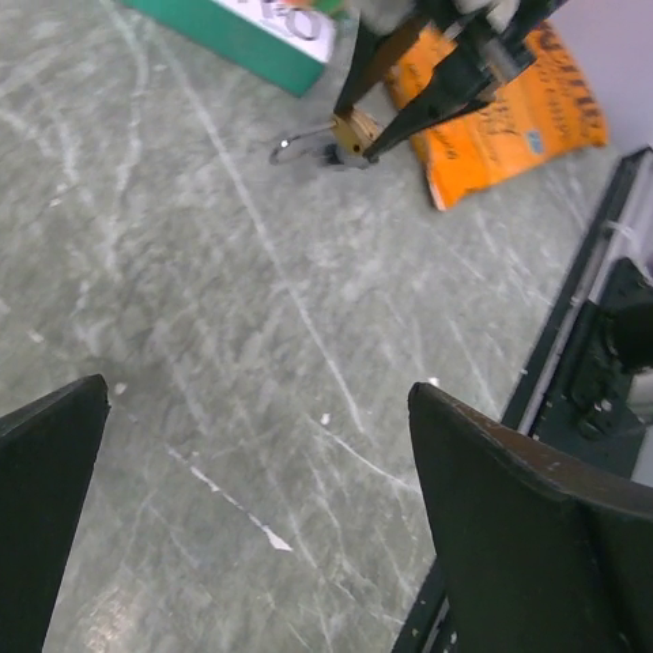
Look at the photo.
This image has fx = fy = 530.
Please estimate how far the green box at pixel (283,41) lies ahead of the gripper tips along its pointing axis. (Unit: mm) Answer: 324
